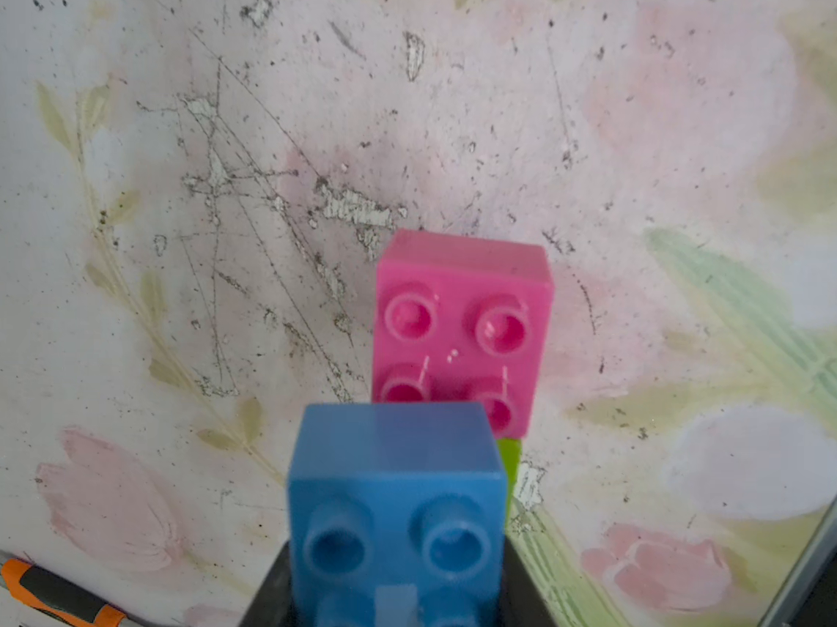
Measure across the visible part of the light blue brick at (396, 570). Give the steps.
Real size ≈ 3.0 cm
Opposite edges: (292, 570), (500, 570)
Apparent size = 500 - 292 = 208 px
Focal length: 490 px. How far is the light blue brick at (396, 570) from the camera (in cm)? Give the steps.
Distance = focal length * real size / apparent size = 490 * 3.0 / 208 = 7.1 cm
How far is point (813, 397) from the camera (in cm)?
19.6
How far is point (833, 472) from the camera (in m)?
0.20
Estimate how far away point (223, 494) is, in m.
0.29
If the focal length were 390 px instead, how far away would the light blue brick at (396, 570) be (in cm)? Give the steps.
Distance = focal length * real size / apparent size = 390 * 3.0 / 208 = 5.6 cm
